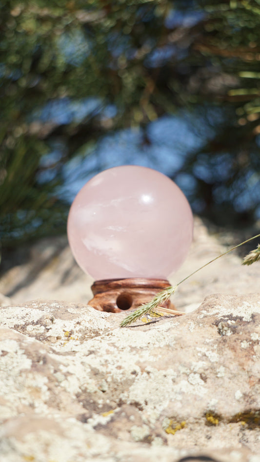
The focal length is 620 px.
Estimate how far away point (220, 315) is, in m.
0.302
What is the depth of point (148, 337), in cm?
29.6
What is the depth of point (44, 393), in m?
0.263
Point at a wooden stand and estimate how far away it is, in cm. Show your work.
Pixel: (126, 293)
Opposite edges: (88, 302), (170, 284)
Apparent size = sqrt((170 - 88)^2 + (302 - 284)^2) = 84 px
Physical size ≈ 5.0 cm
Distance from the camera = focal length * physical size / apparent size = 620 * 5.0 / 84 = 36.9 cm
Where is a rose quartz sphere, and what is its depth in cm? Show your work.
Pixel: (130, 224)
Opposite edges: (68, 228), (192, 221)
Apparent size = sqrt((192 - 68)^2 + (228 - 221)^2) = 124 px
Physical size ≈ 7.5 cm
Distance from the camera = focal length * physical size / apparent size = 620 * 7.5 / 124 = 37.5 cm
